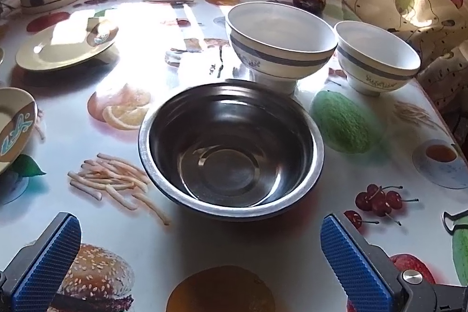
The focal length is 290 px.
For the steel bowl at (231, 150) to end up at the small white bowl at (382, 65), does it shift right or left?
right
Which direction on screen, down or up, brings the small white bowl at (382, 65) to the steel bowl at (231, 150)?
down
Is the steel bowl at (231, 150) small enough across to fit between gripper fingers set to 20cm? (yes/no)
yes
